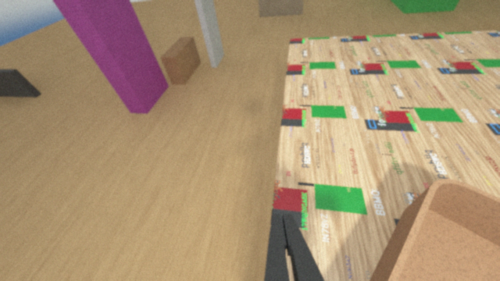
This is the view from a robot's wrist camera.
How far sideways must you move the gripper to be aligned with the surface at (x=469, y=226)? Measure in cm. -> 20.5 cm right
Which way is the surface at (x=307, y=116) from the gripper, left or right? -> right
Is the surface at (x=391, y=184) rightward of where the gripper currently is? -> yes
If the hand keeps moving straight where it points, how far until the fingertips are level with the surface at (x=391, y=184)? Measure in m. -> 0.120 m
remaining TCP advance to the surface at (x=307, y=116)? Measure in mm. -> 248 mm
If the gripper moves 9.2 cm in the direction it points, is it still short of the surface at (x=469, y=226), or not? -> no
